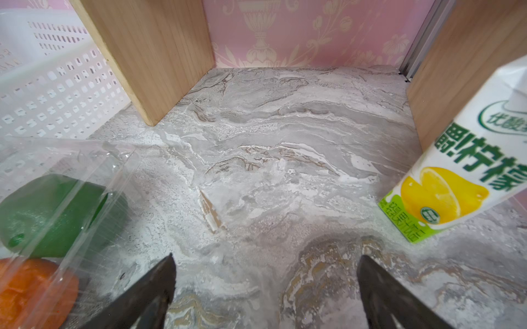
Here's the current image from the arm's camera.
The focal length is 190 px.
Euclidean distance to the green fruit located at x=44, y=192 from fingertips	182 millimeters
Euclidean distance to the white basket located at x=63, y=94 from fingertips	294 millimeters
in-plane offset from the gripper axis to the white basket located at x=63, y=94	238 millimeters left, then 57 millimeters up
